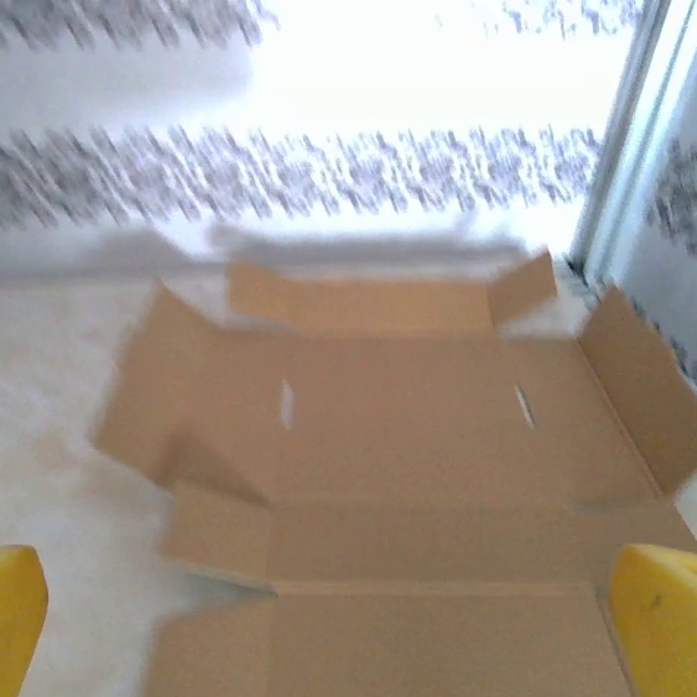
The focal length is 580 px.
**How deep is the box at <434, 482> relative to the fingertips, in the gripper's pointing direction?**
About 17.9 centimetres

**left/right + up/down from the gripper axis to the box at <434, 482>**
Right: 5.8 centimetres, down: 12.1 centimetres

